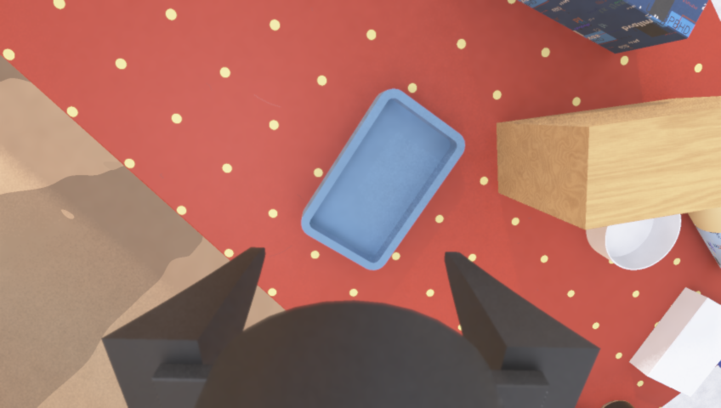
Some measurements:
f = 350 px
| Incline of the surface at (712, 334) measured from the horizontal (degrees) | 0 |
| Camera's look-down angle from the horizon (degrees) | 74 |
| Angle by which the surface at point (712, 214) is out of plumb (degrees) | 25 |
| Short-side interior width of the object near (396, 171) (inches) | 2.9 |
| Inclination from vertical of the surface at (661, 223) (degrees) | 6 |
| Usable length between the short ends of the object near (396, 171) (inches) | 5.2 |
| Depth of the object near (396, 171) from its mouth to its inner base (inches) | 0.6 |
